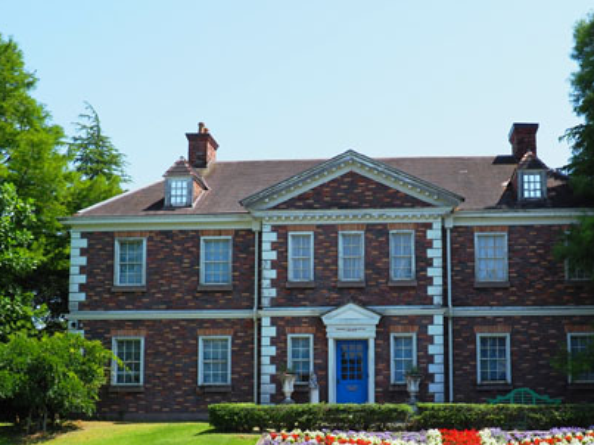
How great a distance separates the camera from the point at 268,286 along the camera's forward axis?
26.3 m

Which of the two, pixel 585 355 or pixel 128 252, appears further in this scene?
pixel 128 252

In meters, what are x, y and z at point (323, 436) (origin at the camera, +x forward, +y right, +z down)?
(19.66, 0.64, 5.29)

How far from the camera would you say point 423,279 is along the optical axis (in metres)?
25.6

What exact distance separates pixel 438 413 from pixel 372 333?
5.13 metres

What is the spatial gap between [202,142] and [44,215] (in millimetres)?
6353

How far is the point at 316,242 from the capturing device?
86.3 feet

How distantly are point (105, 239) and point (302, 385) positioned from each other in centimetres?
843

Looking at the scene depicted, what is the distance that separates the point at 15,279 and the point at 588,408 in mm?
19557

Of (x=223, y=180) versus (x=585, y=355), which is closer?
(x=585, y=355)

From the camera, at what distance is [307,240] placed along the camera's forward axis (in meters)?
26.5

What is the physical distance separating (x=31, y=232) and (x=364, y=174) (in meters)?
12.1

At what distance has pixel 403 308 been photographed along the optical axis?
2543 centimetres

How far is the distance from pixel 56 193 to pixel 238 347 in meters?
9.73

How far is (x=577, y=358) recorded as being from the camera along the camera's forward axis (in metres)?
23.0

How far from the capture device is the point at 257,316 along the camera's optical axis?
26.3 m

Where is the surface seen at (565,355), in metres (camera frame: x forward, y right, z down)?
(23.58, 8.09, 4.02)

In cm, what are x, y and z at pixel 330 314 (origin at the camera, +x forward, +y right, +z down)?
(2547, 107, 292)

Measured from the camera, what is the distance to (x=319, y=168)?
26.3 m

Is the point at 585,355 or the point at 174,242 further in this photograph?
the point at 174,242

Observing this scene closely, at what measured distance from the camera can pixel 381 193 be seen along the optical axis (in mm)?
26163
